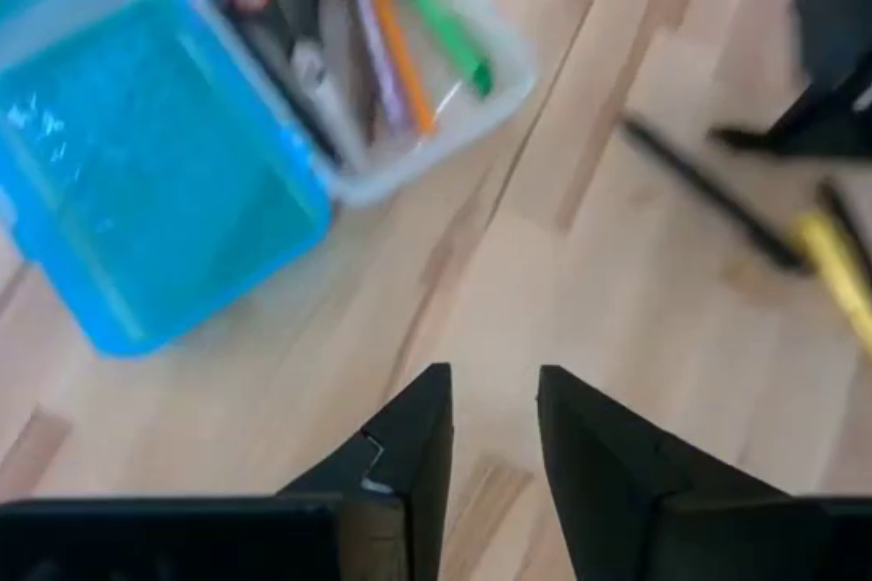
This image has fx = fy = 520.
i need the depth for the orange pencil
Give it in centimeters. Tell me briefly. Answer: Somewhere near 31.2 cm.
I need to center on the orange pencil. Shift left or right? Tell me briefly. Answer: Left for the orange pencil.
Need the vertical delta between the gripper's pointing axis and the orange pencil in end-effector coordinates. Give it in centimeters. Tell me briefly. Answer: 6.0 cm up.
Along the approach axis, how far is the green pen ahead of the jaws, in centimeters? Answer in a sentence. Answer: That'd be 24.4 cm.
